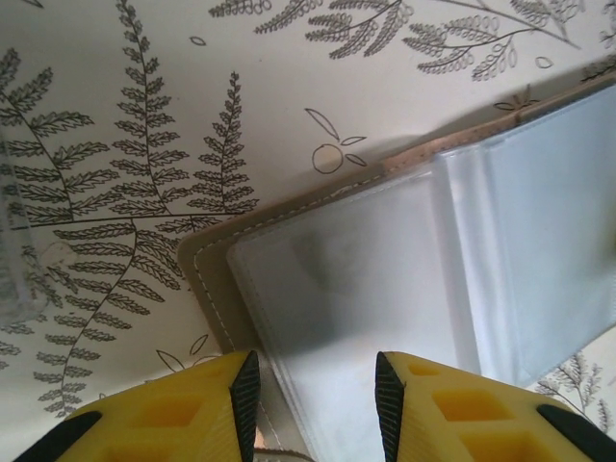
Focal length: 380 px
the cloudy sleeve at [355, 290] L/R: right
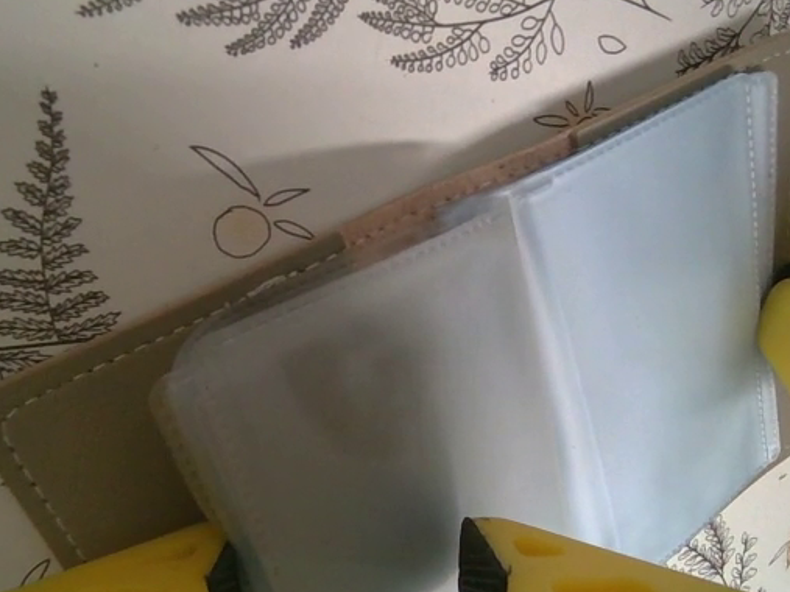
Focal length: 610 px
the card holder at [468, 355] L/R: right
